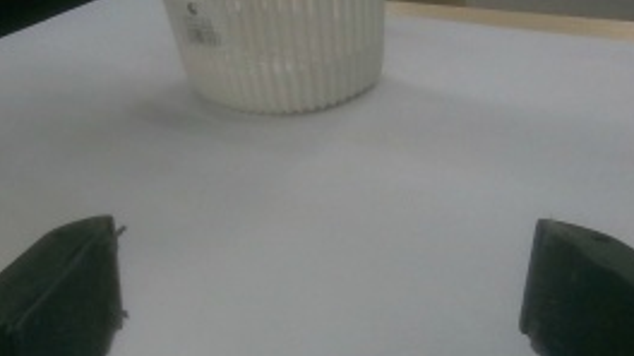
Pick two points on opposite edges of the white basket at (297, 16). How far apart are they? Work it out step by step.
Physical size ≈ 13.3 cm
Edges: (169, 16), (383, 16)
Size in pixels = 383 − 169 = 214 px
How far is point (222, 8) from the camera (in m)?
0.30
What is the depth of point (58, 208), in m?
0.29
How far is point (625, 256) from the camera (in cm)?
8.3
